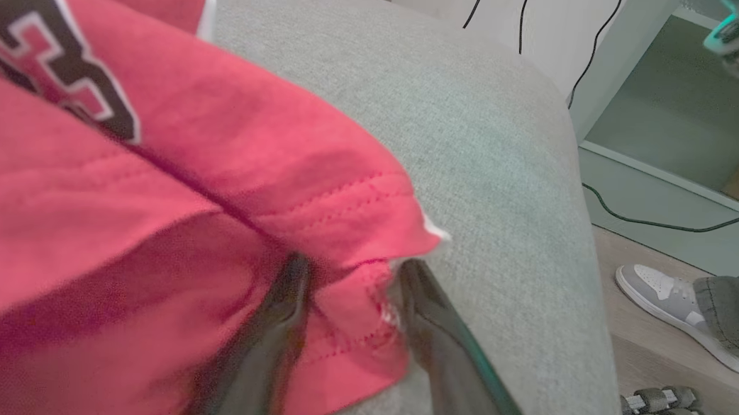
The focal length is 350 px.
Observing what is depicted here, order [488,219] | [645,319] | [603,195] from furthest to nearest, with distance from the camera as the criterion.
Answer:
[603,195], [645,319], [488,219]

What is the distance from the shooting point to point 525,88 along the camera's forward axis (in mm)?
298

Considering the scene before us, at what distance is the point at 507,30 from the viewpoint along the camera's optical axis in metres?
0.846

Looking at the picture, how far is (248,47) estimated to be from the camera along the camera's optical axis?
21.2cm

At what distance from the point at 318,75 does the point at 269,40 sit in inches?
2.02

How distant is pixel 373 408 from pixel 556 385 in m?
0.065

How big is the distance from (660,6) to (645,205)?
16.66 inches

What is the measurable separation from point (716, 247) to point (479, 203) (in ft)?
3.214

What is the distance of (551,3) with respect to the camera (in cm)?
78.6

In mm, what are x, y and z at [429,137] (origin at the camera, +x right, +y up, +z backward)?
(31, 37, -187)

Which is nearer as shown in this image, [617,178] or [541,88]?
[541,88]

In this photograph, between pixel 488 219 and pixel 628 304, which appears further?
pixel 628 304

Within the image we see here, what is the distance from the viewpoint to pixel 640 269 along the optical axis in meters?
0.726

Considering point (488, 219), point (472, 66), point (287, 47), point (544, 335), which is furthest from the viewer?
point (472, 66)

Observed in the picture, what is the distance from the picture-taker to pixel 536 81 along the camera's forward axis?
0.323m

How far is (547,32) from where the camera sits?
0.816 meters

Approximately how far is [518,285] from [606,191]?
2.776ft

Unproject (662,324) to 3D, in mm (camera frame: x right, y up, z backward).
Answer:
(587, -235, -683)

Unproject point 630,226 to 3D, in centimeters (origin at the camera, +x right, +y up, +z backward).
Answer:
(63.0, -4.7, -84.5)

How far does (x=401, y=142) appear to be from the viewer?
0.174m

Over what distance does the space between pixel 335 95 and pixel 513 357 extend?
14.9 centimetres

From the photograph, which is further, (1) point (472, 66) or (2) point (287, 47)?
(1) point (472, 66)

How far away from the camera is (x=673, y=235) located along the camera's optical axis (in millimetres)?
815
